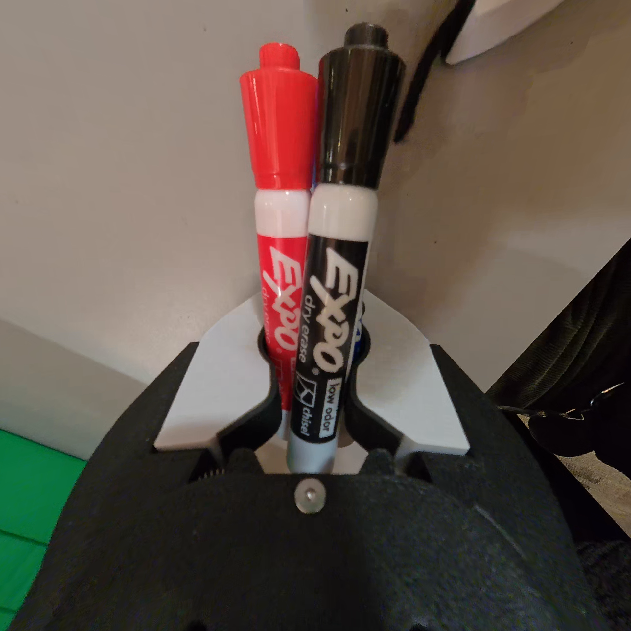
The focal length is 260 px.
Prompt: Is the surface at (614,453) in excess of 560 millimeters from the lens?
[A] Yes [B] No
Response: B

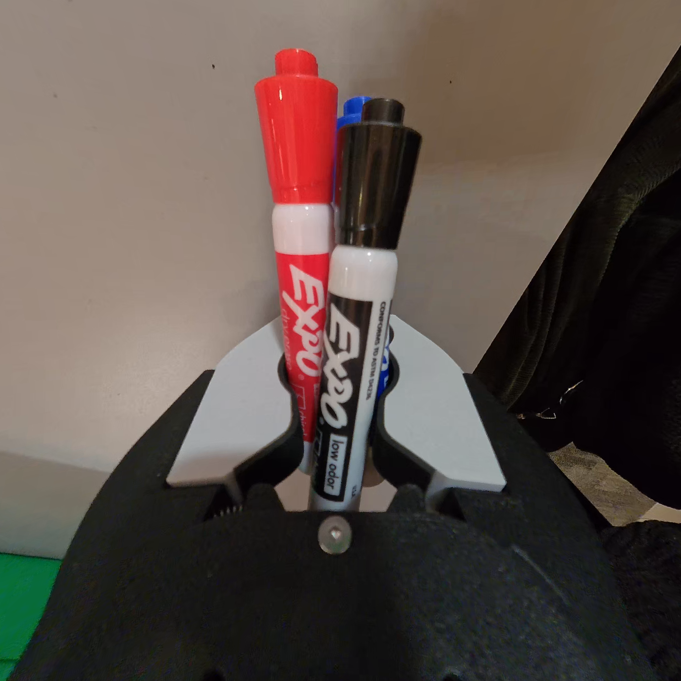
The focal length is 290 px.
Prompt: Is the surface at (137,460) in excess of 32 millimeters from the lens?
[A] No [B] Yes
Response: B

